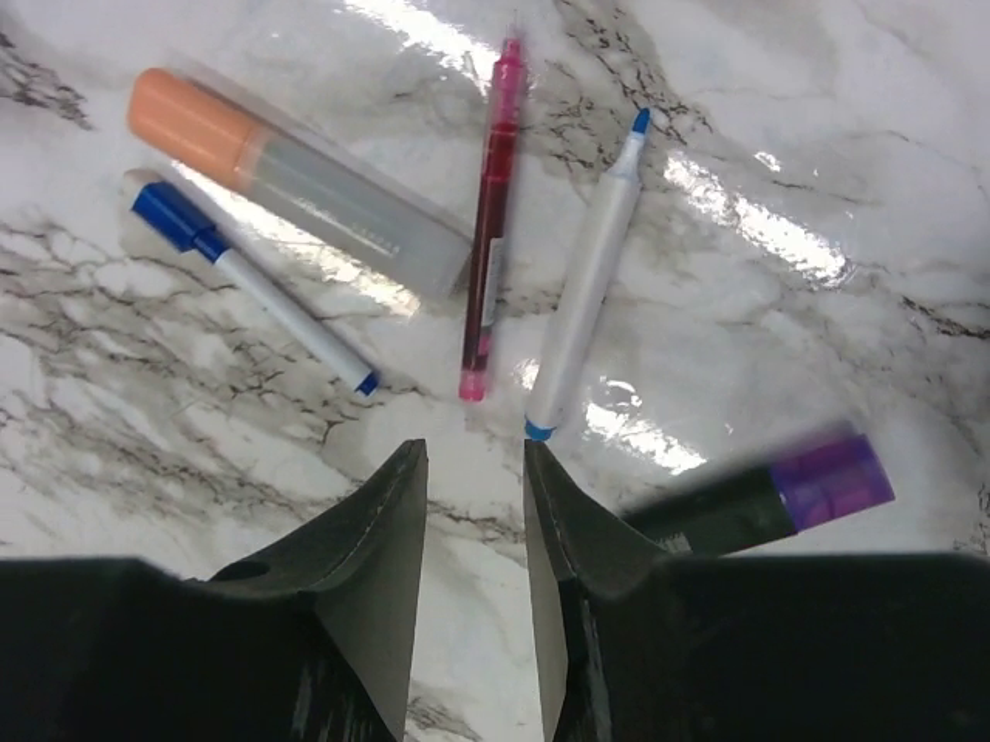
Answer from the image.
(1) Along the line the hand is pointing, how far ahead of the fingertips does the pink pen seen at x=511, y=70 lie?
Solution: Something like 4.0 in.
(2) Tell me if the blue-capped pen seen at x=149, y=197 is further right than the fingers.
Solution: No
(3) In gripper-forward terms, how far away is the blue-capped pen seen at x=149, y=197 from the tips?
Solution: Estimated 3.9 in.
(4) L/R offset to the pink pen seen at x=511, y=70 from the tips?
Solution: Maybe 0.4 in to the right.
